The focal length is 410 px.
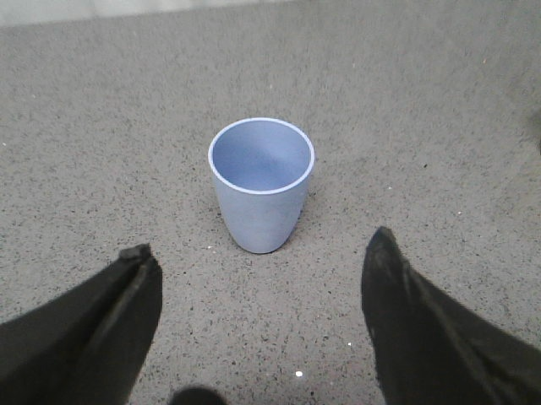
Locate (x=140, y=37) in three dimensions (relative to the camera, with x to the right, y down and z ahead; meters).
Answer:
(-0.186, -0.209, 0.596)

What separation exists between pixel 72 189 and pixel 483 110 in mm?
476

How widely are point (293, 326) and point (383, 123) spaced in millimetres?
268

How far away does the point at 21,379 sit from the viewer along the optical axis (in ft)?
0.198

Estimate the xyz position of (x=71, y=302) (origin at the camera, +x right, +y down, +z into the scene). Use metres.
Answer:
(-0.038, 0.023, 0.080)

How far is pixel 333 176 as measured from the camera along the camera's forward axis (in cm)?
43.4

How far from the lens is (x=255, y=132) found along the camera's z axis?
33.8 cm

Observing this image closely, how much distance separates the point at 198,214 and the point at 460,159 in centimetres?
28.7

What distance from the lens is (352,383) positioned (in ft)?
1.004

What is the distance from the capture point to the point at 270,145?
13.74 inches

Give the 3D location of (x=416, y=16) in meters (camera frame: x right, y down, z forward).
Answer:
(0.227, -0.263, 0.655)

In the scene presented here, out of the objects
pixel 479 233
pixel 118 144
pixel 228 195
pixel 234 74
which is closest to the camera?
pixel 228 195

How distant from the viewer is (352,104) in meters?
0.512

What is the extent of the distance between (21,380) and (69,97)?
51.1cm

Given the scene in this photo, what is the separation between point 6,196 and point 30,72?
0.208 meters

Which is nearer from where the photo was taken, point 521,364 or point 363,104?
point 521,364

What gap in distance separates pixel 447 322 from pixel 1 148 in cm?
49.7

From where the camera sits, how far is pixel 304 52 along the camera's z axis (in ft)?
1.910

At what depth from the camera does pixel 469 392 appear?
69 millimetres

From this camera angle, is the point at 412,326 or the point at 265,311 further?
the point at 265,311

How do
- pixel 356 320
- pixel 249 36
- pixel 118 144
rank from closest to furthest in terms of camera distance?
pixel 356 320 < pixel 118 144 < pixel 249 36

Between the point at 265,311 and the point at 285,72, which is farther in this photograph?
the point at 285,72

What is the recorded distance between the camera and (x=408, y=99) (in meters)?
0.520
